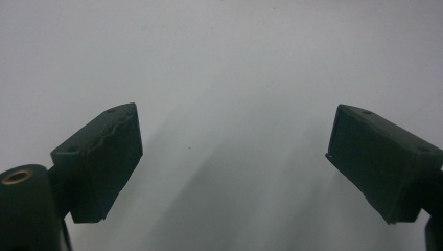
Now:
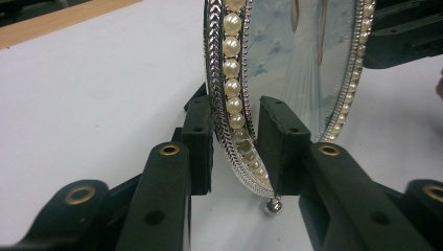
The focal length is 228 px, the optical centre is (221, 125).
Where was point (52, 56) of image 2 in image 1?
out of view
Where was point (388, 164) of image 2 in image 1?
out of view
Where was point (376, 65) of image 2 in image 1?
moved
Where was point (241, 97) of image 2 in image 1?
out of view
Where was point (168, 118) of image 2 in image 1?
out of view
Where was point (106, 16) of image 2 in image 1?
out of view
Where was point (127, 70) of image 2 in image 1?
out of view
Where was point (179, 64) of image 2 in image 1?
out of view
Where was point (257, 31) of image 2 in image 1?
out of view
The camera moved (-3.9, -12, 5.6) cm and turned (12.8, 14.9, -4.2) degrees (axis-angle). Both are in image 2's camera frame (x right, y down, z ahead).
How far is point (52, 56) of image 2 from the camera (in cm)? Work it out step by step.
Same point in image 1: out of view, so can't triangulate
Depth: about 24.9 cm
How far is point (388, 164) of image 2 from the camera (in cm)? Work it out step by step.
Same point in image 1: out of view, so can't triangulate
Depth: about 19.5 cm
